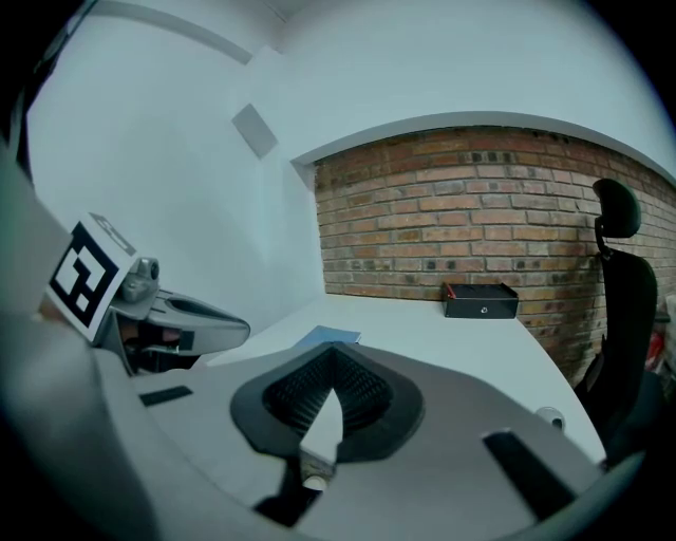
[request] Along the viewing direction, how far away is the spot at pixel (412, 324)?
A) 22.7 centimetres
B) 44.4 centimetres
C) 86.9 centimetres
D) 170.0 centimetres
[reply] B
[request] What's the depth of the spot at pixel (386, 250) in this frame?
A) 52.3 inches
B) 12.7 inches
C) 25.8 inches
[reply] C
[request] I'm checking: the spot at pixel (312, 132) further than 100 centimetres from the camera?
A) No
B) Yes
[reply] A
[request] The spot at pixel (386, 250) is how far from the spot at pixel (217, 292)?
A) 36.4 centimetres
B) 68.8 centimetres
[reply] B
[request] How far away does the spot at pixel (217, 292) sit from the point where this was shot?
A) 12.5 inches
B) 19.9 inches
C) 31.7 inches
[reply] B
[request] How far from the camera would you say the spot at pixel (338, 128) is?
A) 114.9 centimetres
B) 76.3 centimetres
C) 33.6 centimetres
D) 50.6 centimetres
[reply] D
